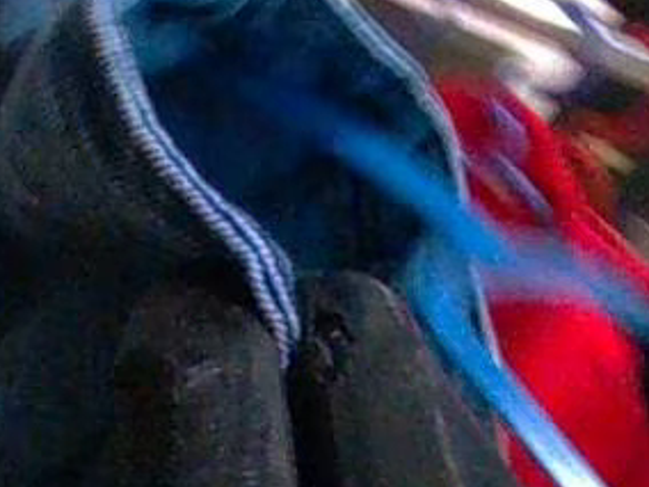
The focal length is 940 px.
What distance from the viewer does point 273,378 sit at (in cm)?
7.0

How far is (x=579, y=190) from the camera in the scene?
55.7cm

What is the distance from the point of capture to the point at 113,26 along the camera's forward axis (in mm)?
86

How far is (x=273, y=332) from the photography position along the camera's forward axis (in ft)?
0.249

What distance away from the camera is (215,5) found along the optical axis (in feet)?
0.366

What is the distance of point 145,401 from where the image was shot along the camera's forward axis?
0.218 ft

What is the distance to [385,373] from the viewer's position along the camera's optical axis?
73 mm

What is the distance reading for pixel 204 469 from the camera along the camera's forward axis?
61 millimetres

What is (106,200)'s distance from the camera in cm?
8.9

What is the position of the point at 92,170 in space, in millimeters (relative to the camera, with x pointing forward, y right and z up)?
(88, -23, 7)

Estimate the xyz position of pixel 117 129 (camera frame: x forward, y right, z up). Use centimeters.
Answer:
(8.4, -1.9, 1.1)
